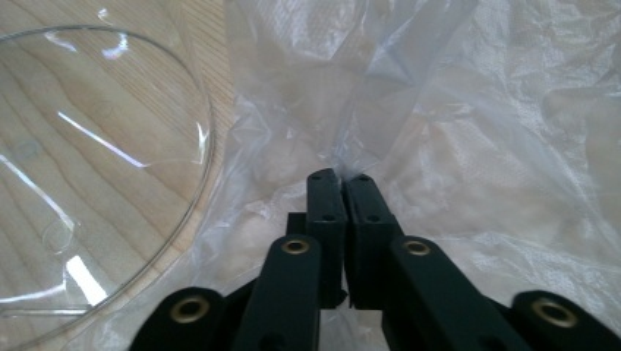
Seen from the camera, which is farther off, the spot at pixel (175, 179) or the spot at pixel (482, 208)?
The spot at pixel (175, 179).
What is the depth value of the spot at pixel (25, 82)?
13.9 centimetres.
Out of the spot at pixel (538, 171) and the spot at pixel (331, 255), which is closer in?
The spot at pixel (331, 255).
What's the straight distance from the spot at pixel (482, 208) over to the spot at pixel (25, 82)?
19.1 centimetres.
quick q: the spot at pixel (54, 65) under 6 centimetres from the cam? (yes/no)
No.
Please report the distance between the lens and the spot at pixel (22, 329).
9.6 centimetres.
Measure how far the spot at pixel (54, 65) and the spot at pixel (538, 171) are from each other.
20.2 centimetres.
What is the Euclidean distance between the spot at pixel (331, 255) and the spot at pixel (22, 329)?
9.8 centimetres.
